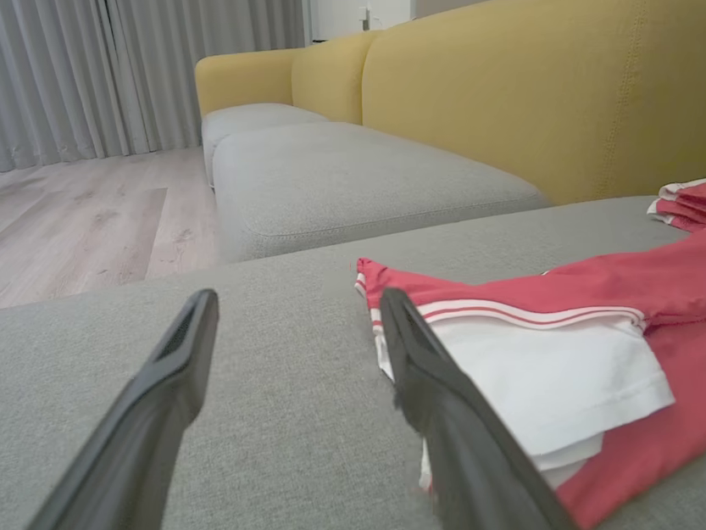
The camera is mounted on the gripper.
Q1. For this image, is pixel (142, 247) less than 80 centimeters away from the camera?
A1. no

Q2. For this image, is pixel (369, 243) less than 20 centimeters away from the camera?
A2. no

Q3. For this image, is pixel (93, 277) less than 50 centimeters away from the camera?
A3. no

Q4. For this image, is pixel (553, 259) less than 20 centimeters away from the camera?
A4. no

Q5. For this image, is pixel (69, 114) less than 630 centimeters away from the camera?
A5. yes

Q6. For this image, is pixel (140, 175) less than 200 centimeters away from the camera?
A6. no

